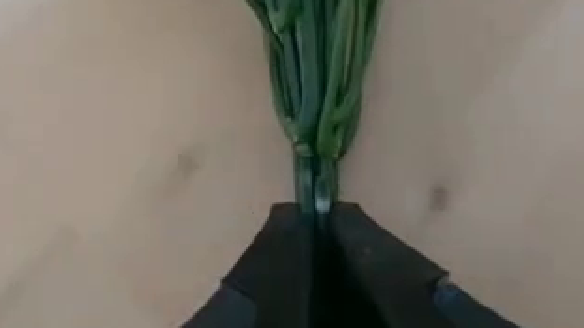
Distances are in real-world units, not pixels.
- line length pixel [566, 32] to pixel [91, 237]: 10.7 centimetres
- pixel [233, 169] distance from lens: 12.6 centimetres
- pixel [83, 117] / pixel [2, 128] distance: 2.0 centimetres
- line length pixel [445, 205] to pixel [233, 169]: 4.3 centimetres
- distance from camera to pixel [566, 32]: 12.6 centimetres
